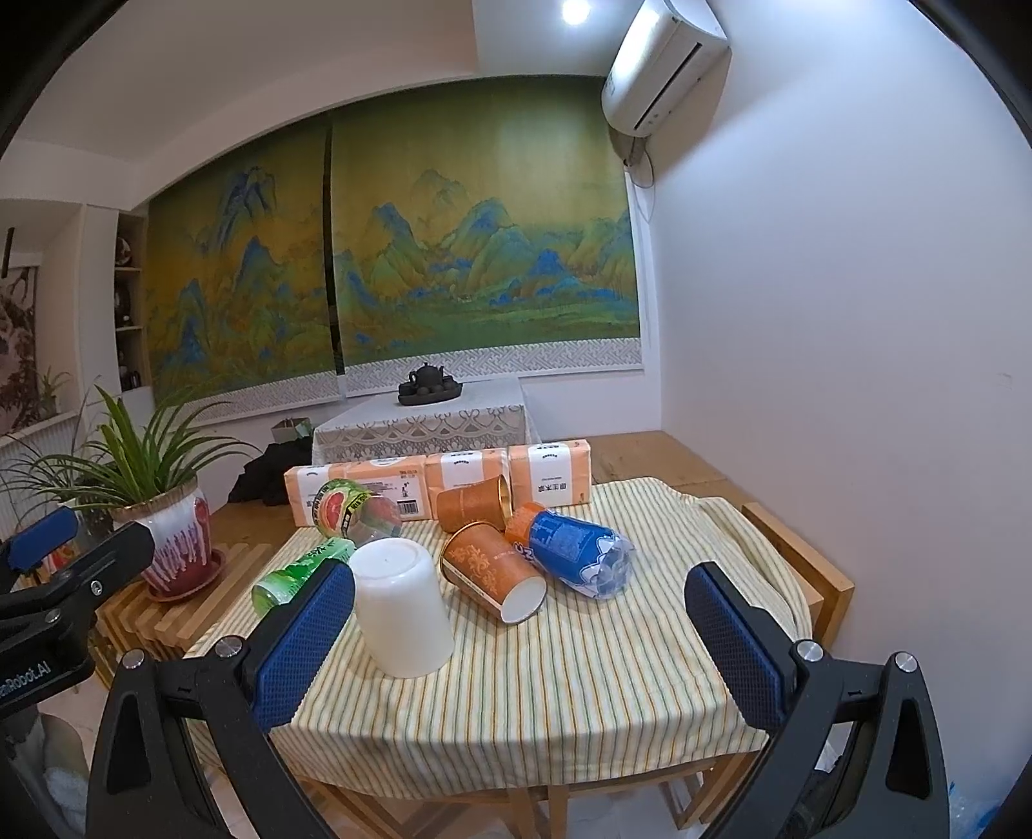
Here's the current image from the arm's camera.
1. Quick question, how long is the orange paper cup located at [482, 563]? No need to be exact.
around 4 in
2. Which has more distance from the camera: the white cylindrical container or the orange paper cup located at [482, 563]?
the orange paper cup
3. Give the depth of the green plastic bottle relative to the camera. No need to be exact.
around 11 in
